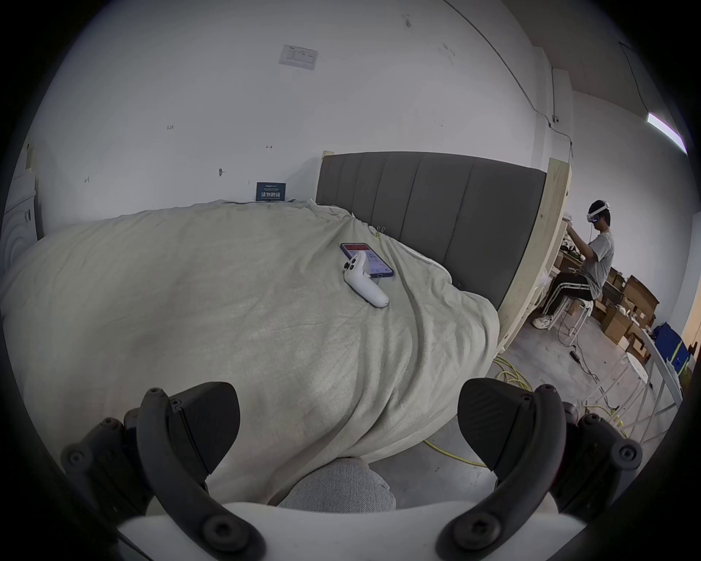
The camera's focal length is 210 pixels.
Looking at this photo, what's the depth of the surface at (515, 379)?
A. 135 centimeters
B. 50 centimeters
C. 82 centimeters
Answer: C
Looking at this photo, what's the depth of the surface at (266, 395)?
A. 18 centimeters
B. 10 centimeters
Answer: A
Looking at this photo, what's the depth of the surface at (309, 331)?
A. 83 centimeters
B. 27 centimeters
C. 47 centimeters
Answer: B
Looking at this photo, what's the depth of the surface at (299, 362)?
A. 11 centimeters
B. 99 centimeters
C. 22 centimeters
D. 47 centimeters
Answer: C
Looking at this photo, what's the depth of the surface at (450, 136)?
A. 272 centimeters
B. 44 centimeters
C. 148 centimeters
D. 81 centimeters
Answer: C
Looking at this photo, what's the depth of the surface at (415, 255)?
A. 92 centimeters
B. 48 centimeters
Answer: B
